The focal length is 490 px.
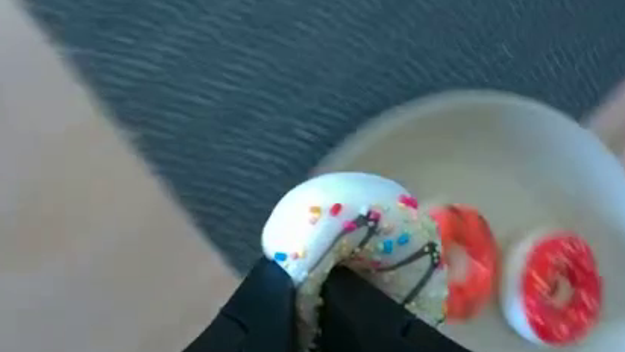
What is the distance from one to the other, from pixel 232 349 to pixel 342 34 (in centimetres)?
17.5

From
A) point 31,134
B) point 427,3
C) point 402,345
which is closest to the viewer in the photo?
point 402,345

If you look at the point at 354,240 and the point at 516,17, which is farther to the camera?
the point at 516,17

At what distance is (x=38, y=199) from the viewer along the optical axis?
0.169m

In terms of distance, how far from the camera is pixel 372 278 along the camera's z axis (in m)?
0.097

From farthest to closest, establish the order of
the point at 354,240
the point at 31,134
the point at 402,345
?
the point at 31,134 → the point at 354,240 → the point at 402,345

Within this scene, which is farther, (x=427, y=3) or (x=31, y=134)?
(x=427, y=3)

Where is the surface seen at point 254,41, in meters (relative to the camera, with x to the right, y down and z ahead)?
(-0.024, -0.055, 0.201)

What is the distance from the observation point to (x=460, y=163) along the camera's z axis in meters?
0.224

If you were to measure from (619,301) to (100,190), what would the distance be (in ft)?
0.796

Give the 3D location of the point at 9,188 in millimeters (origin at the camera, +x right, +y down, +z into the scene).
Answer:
(-108, 5, 165)

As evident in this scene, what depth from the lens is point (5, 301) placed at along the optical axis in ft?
0.536

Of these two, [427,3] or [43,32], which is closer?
[43,32]

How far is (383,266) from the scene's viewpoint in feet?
0.320

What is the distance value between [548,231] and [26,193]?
0.224 meters

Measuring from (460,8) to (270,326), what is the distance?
208 mm

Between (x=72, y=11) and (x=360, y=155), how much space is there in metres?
0.121

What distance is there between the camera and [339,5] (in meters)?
0.215

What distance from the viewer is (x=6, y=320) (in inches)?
6.43

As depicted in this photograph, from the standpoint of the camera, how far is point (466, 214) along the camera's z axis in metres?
0.210

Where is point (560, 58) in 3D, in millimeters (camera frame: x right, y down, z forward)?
(122, -58, 257)

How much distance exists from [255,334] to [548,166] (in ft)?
0.673

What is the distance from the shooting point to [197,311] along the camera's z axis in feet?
0.619
